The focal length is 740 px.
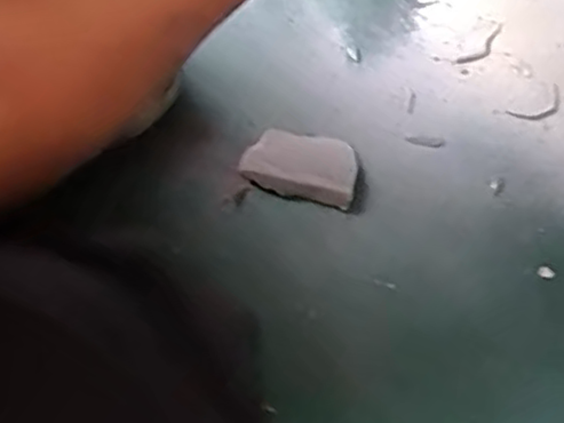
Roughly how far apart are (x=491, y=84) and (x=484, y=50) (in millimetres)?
41

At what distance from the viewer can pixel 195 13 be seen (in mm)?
396

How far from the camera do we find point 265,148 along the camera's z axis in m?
0.670

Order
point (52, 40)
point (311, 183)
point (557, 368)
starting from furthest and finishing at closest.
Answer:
point (311, 183) > point (557, 368) > point (52, 40)

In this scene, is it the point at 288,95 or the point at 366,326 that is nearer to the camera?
the point at 366,326

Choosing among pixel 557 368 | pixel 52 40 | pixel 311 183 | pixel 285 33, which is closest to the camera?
pixel 52 40

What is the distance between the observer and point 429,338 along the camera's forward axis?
0.606 m

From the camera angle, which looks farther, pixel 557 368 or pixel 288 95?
pixel 288 95

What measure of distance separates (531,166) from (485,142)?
0.048 metres

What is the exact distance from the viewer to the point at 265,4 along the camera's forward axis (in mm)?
754

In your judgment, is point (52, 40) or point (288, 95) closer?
point (52, 40)

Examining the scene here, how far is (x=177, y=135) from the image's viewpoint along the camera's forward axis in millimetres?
679

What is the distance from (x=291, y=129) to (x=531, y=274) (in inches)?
9.94

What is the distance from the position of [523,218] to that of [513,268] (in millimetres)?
48

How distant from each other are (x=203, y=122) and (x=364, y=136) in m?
0.148

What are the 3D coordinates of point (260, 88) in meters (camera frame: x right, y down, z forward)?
(-0.020, -0.117, 0.709)

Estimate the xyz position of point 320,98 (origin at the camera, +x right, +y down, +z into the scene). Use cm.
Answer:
(3.7, -10.8, 70.5)

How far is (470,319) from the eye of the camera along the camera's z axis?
0.610 metres

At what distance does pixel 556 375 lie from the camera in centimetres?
58.9

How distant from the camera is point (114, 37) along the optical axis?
340 mm

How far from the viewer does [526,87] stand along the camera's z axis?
700 millimetres

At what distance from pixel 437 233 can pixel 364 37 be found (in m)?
0.222

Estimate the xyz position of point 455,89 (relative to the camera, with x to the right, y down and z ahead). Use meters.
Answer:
(0.168, -0.118, 0.703)
